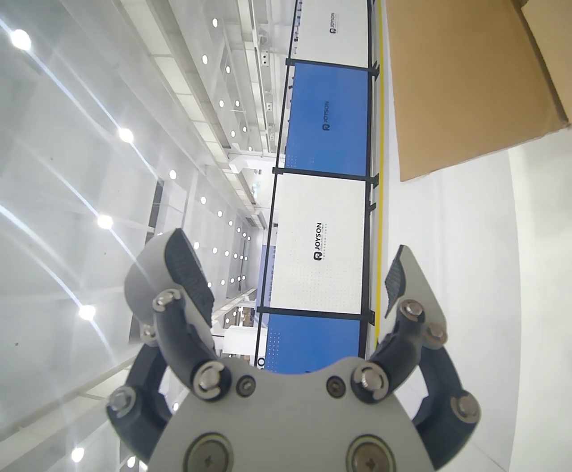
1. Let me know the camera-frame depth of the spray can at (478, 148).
Not in frame.
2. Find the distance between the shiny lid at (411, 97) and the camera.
No shiny lid in this image.
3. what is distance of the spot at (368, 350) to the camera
Approx. 212 cm.
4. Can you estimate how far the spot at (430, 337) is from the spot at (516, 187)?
Approx. 37 cm.
